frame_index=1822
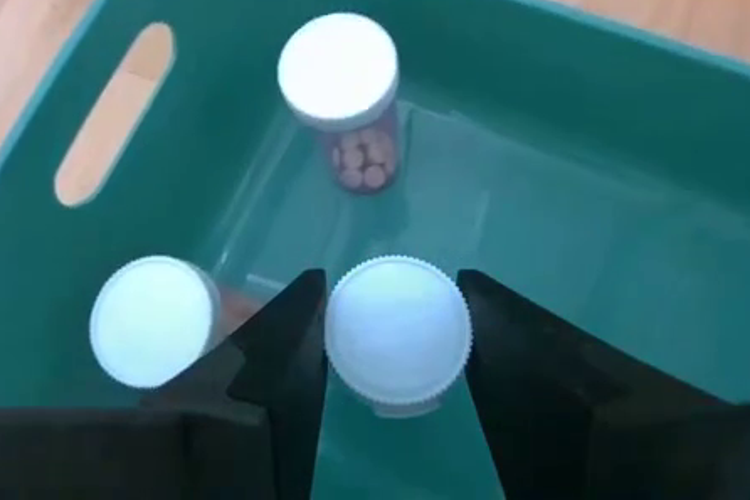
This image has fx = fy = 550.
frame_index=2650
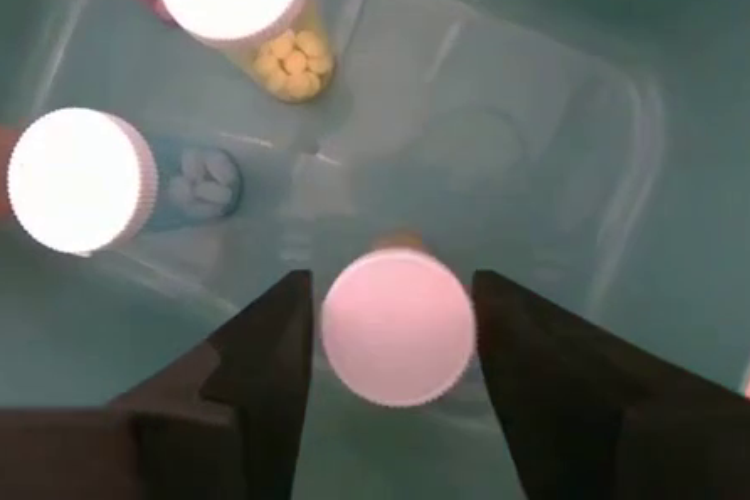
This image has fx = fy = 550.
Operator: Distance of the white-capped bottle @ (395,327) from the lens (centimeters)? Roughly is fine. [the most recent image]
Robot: 9
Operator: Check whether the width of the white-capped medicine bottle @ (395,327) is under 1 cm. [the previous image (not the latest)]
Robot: no
